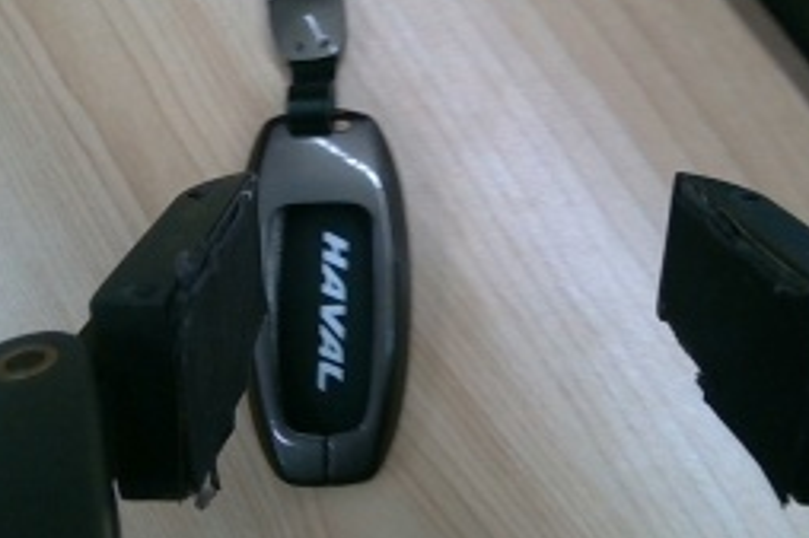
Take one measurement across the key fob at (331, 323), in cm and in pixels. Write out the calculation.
Actual size ≈ 8.2 cm
Endpoints: (331, 132), (331, 482)
Apparent size = 482 - 132 = 350 px
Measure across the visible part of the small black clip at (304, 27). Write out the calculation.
Actual size ≈ 1.9 cm
Endpoints: (276, 31), (346, 23)
Apparent size = √((346 - 276)² + (31 - 23)²) = 70 px
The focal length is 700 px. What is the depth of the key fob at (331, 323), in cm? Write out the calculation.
Depth = focal length · actual size / apparent size = 700 · 8.2 / 350 = 16.4 cm
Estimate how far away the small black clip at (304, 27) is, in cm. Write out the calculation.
Depth = focal length · actual size / apparent size = 700 · 1.9 / 70 = 19.0 cm
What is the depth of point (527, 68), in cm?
19.3
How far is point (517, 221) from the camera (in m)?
0.185
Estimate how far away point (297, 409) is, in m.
0.159
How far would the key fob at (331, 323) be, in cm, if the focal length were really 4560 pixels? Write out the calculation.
Depth = focal length · actual size / apparent size = 4560 · 8.2 / 350 = 106.8 cm
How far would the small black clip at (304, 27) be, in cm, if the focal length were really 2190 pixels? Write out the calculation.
Depth = focal length · actual size / apparent size = 2190 · 1.9 / 70 = 59.4 cm
